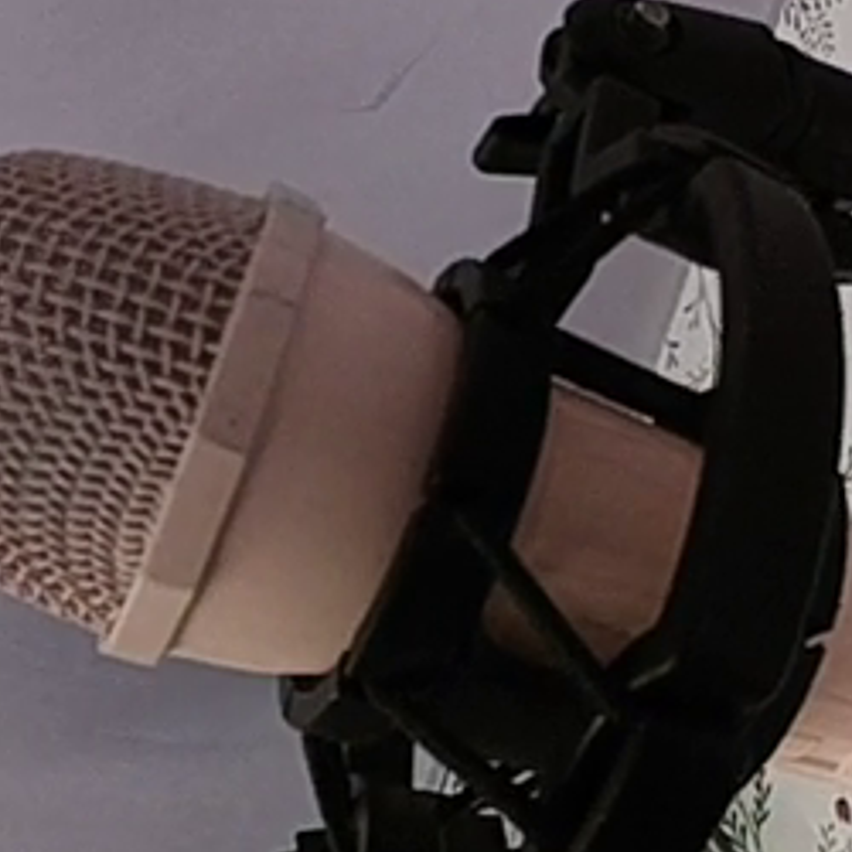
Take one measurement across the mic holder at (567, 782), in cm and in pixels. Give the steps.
Physical span ≈ 4.0 cm
Edges: (414, 519), (816, 671)
Span in the image = √((816 - 414)² + (671 - 519)²) = 430 px
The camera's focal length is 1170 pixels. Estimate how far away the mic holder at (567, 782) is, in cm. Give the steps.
Depth = focal length · physical span / span in the image = 1170 · 4.0 / 430 = 10.9 cm
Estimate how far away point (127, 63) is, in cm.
42.9
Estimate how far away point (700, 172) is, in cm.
12.4
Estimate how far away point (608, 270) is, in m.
0.557
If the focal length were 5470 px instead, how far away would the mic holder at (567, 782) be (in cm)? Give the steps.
Depth = focal length · physical span / span in the image = 5470 · 4.0 / 430 = 50.9 cm
